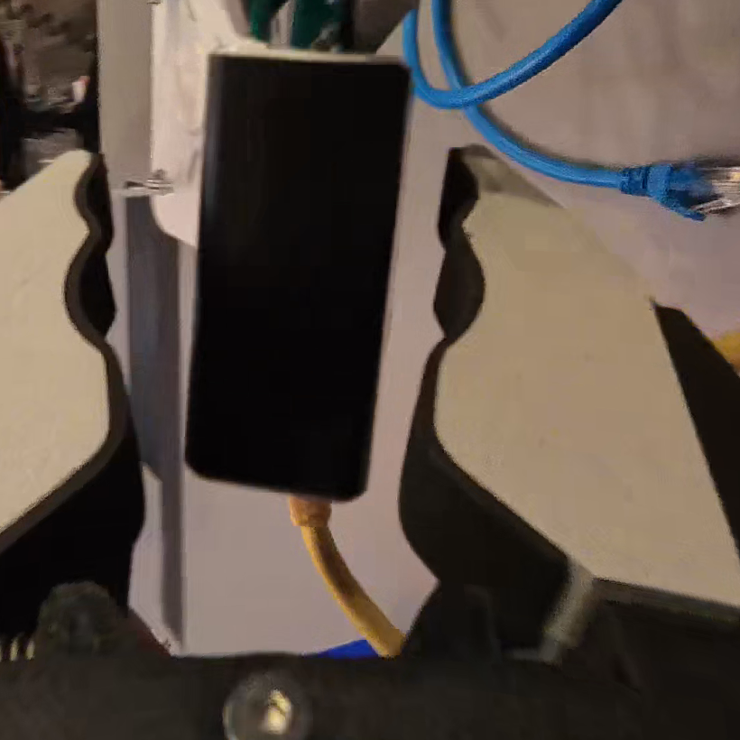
<question>From where this photo was taken, how far away is the spot at pixel (493, 423) (centimetres)? Return JSON.</question>
<answer>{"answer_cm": 7.9}</answer>
<question>Distance of the spot at pixel (478, 104) from camera < 39 cm? Return JSON.</question>
<answer>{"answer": true}</answer>
<question>The spot at pixel (334, 519) and the spot at pixel (377, 534): distance (centimetres)? Return JSON.</question>
<answer>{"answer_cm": 3.9}</answer>
<question>Give me the range from the camera to the spot at pixel (499, 3). I need it in centimetres. Return JSON.</question>
<answer>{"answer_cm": 26.6}</answer>
<question>How far does the spot at pixel (488, 495) lie from the point of view of this shot (centimetres)? Return JSON.</question>
<answer>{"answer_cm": 7.3}</answer>
